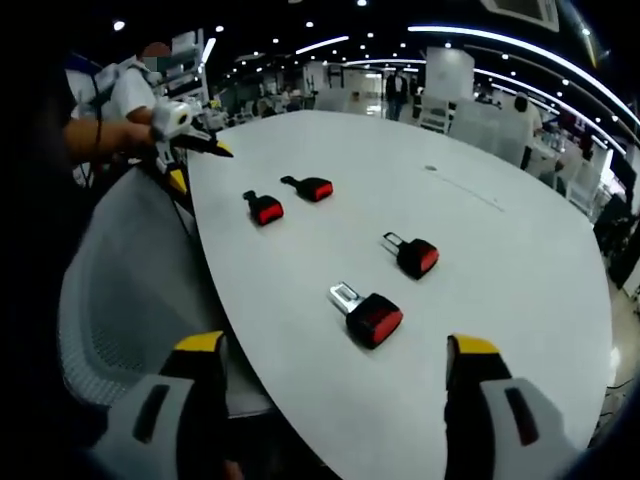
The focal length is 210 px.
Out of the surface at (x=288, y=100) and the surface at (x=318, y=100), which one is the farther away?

The surface at (x=288, y=100)

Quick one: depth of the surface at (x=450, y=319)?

Approx. 21.6cm

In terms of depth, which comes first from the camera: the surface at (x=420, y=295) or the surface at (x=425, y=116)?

The surface at (x=420, y=295)

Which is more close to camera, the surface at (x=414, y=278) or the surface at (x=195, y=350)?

The surface at (x=195, y=350)

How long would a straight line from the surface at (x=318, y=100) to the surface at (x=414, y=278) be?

Approx. 194.9cm

